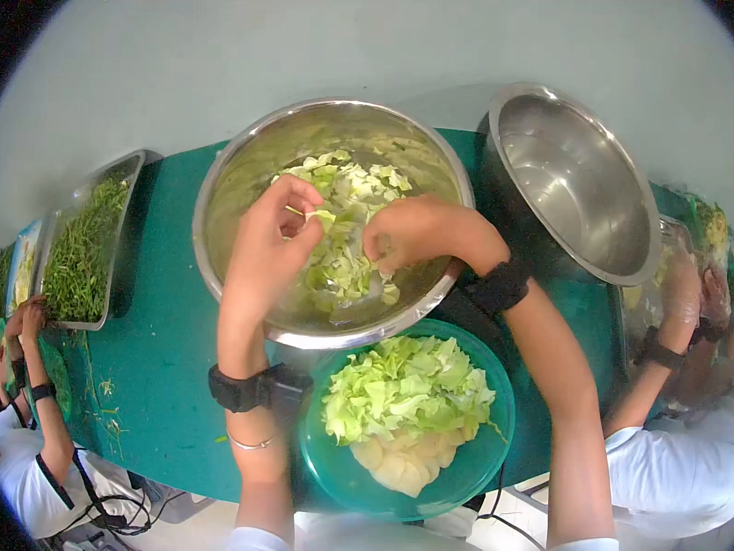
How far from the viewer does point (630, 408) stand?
267 mm

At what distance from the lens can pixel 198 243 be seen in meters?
0.256

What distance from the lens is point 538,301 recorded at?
0.212m

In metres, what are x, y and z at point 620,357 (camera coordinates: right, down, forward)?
(0.437, 0.135, 0.326)

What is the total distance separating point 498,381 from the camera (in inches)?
10.86

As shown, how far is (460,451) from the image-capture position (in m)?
0.302

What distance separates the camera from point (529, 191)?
417 mm

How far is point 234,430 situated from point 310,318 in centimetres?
15.9

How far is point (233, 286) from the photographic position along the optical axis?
196 millimetres

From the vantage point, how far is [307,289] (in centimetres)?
33.3

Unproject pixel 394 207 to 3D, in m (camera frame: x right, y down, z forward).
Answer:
(0.027, -0.068, 0.280)

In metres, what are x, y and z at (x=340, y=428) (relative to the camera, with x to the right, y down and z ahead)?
(-0.031, 0.166, 0.276)

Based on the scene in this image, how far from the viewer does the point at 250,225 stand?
0.200 m
